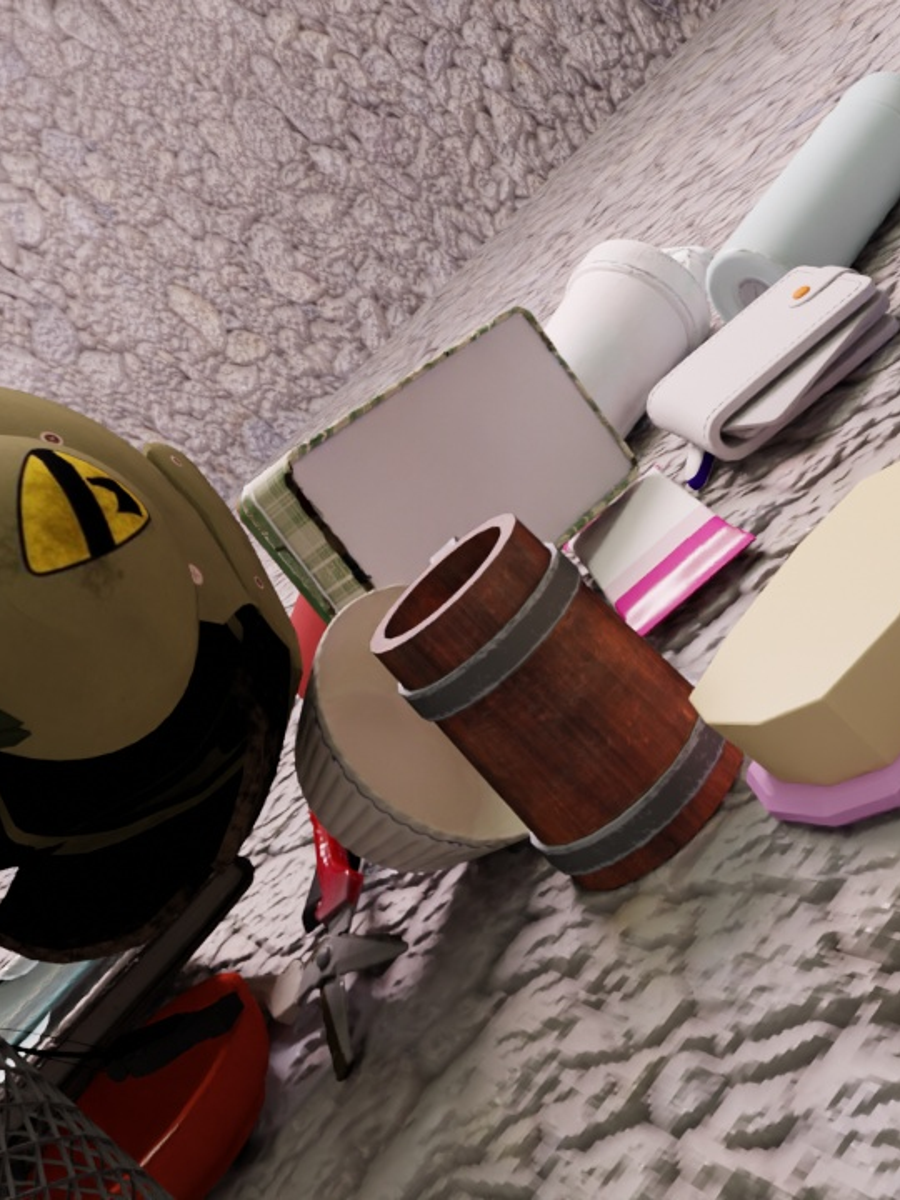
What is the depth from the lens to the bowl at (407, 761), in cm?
60.8
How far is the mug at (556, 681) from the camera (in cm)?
54.0
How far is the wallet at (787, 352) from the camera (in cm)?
75.4
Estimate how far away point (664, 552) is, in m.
0.729
